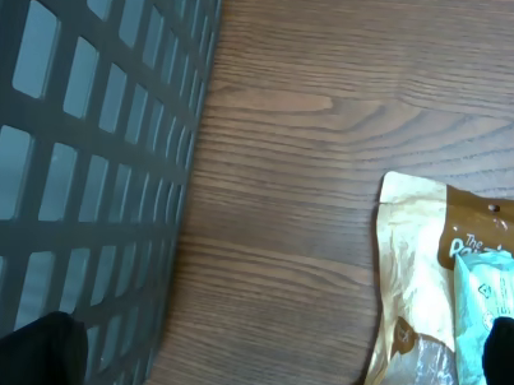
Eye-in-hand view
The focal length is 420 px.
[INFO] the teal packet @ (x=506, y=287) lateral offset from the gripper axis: Right 138 millimetres.
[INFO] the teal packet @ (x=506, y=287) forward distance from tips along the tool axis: 125 millimetres.
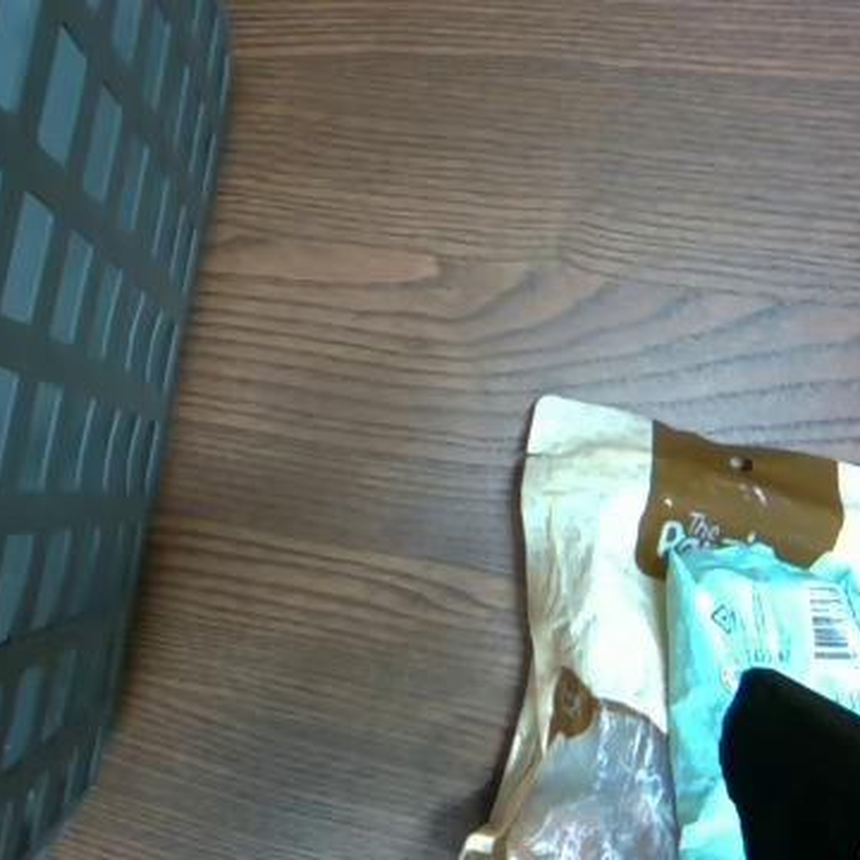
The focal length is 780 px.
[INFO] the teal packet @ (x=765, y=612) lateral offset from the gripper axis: Right 138 millimetres.
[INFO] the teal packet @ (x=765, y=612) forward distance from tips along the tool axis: 126 millimetres.
